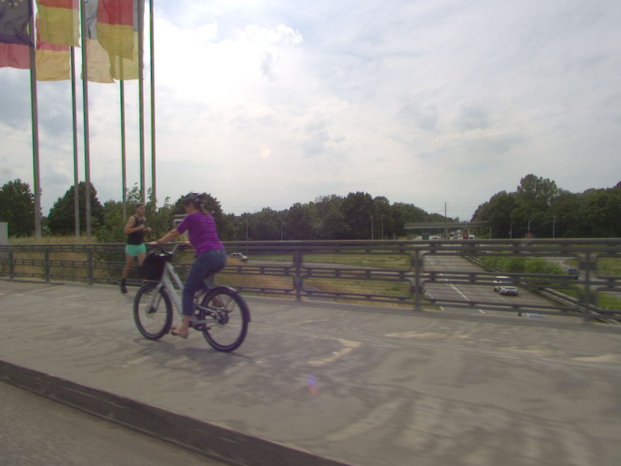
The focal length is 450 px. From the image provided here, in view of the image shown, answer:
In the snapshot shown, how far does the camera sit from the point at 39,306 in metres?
8.23

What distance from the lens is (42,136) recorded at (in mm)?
27651

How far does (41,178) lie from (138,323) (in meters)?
26.4

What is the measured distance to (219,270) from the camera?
4814 millimetres

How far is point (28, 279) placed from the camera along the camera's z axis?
13.2m

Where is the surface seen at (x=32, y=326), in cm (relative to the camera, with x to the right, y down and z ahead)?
(-424, 136, 648)

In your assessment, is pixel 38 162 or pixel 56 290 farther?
pixel 38 162

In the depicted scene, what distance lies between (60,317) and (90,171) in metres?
22.7

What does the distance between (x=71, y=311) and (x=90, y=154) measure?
22.5 meters

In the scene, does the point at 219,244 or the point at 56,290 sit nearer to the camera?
the point at 219,244

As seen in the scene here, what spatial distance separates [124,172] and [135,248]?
28.1 m

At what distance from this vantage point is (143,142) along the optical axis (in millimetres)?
29568

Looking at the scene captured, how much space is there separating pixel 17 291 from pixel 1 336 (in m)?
5.41

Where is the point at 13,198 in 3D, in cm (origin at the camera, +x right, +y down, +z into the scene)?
(-4791, -527, 6856)

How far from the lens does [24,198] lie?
7051cm

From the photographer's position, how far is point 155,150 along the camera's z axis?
3310 cm

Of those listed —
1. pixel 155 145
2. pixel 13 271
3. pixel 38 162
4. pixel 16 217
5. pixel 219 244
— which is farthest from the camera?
pixel 16 217

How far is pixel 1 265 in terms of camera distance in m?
14.8

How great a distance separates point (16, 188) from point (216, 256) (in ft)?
278

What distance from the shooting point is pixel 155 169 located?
109 feet

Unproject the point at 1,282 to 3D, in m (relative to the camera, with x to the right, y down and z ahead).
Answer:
(-9.21, 1.39, 12.62)

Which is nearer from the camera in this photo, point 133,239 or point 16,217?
point 133,239

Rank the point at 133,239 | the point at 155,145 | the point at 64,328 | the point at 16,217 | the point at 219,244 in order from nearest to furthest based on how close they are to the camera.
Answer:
1. the point at 219,244
2. the point at 64,328
3. the point at 133,239
4. the point at 155,145
5. the point at 16,217
